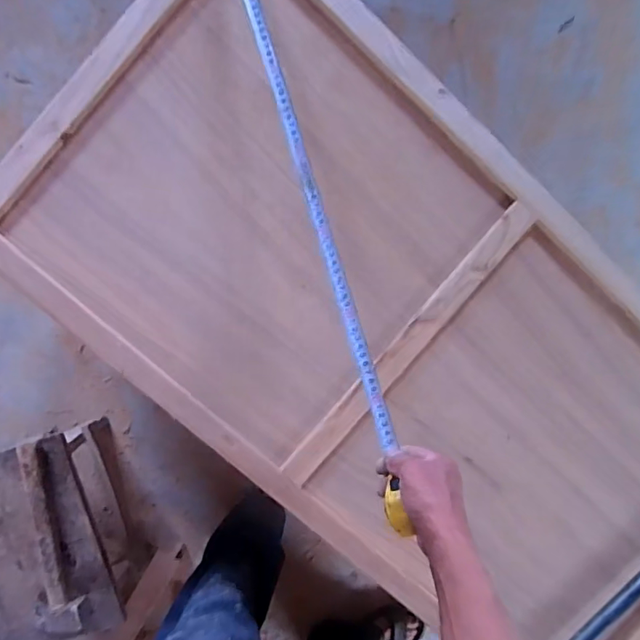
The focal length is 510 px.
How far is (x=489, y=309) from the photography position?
70.9cm

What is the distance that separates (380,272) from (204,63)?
1.140 ft

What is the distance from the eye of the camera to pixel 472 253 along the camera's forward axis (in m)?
0.71

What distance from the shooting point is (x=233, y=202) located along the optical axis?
0.70 meters

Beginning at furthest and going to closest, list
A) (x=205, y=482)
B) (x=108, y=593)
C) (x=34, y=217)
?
(x=205, y=482) → (x=108, y=593) → (x=34, y=217)

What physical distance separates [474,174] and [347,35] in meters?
0.24

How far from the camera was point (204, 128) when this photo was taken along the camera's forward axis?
698 mm

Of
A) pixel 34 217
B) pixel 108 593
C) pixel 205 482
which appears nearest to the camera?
pixel 34 217

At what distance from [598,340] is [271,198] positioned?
0.50 meters

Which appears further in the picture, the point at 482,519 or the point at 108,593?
the point at 108,593

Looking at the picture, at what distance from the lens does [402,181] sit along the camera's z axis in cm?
71.5

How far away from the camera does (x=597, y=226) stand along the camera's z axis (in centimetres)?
118.2

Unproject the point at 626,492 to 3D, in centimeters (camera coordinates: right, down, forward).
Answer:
(44.2, 25.3, 70.3)

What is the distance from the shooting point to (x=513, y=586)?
0.69 meters

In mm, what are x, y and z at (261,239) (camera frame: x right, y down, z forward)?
(-78, -101, 698)

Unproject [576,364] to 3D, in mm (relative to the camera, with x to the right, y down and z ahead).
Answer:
(371, 69, 732)

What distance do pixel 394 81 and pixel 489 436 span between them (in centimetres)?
49.9

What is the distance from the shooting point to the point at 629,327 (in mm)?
734

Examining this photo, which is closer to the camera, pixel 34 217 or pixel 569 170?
pixel 34 217

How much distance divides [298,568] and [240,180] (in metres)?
0.93

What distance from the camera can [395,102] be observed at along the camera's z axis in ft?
2.35

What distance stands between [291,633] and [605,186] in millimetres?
1256
